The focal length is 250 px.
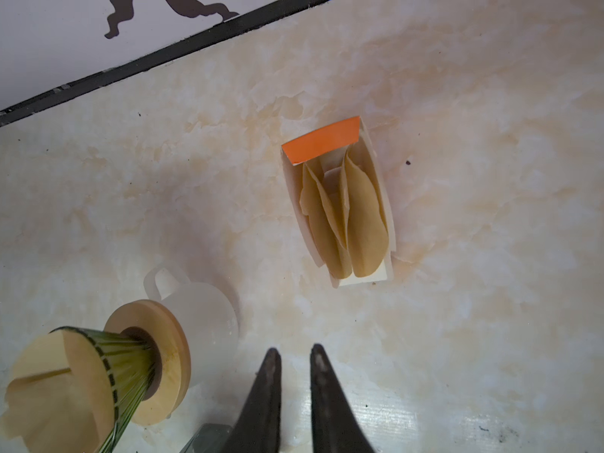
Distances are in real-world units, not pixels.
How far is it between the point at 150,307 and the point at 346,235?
0.181 m

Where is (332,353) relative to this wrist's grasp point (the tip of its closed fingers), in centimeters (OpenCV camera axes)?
(3.5, 7.7, 17.6)

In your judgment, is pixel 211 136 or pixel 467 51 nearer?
pixel 467 51

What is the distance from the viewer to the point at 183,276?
0.333 metres

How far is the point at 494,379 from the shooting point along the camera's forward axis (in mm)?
230

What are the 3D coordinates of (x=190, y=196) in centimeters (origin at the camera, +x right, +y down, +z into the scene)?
(-14.7, -3.7, 32.8)

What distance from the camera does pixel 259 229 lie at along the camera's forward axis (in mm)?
298

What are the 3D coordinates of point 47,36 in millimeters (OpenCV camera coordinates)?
(-362, -253, 337)

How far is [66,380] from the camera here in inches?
7.85

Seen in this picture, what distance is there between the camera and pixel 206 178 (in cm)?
32.0

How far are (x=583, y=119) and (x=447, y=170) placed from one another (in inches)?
3.98

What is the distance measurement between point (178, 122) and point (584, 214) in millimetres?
430

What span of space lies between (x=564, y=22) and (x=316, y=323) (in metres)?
0.333

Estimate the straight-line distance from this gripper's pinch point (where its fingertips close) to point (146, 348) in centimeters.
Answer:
18.4

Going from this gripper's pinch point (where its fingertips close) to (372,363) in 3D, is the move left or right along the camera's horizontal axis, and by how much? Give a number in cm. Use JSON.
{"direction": "right", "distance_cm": 7.4}

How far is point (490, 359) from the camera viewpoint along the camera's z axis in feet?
0.756

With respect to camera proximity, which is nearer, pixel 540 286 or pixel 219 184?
pixel 540 286

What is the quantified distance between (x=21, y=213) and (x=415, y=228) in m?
0.652

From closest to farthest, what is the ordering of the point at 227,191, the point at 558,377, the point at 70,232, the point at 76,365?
1. the point at 76,365
2. the point at 558,377
3. the point at 227,191
4. the point at 70,232

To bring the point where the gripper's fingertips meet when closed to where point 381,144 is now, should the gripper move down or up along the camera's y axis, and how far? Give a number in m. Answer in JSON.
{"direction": "up", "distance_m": 0.124}

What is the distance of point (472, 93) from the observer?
23.1 cm

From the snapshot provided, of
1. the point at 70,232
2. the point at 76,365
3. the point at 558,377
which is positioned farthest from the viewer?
the point at 70,232

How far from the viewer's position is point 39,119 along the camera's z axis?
1.413 ft

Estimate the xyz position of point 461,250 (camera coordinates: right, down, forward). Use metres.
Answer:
(0.144, 0.020, 0.236)

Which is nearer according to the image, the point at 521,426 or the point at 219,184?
the point at 521,426

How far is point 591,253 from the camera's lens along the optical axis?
20.9 cm

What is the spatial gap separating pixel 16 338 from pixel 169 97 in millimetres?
498
